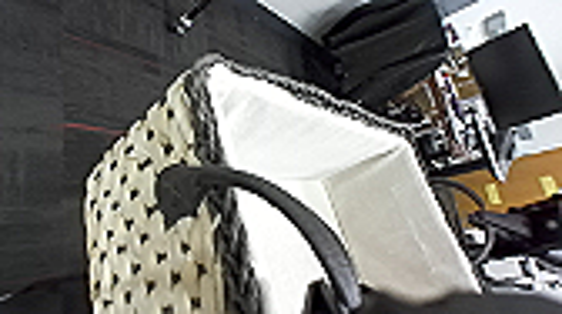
Prompt: Could you tell me how far apart the point at (55, 155) and the point at (95, 101) really are? Give it in cm. No need to be exact. Leave out the unit.
Response: 23

Prompt: Could you tell me how far apart the point at (443, 38) and the point at (122, 58) really are? Give it in cm. No need to be exact. Leave out the unit.
Response: 141

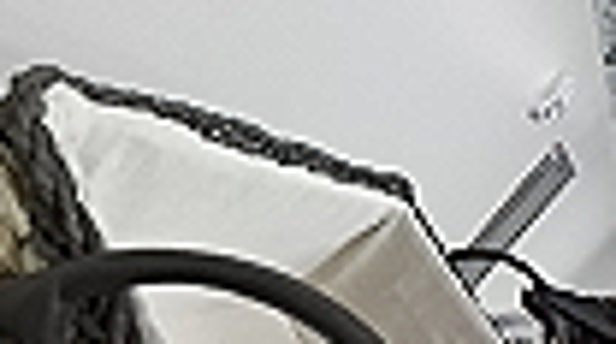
Prompt: Could you tell me how far apart the point at (536, 186) and the point at (488, 204) really are? Give it in cm. No need to be exact. Leave out the unit.
Response: 31

Prompt: Could you tell me how far apart the point at (500, 127) and the point at (553, 68) really are? Give it in cm. No need to be exact. Leave out the unit.
Response: 18

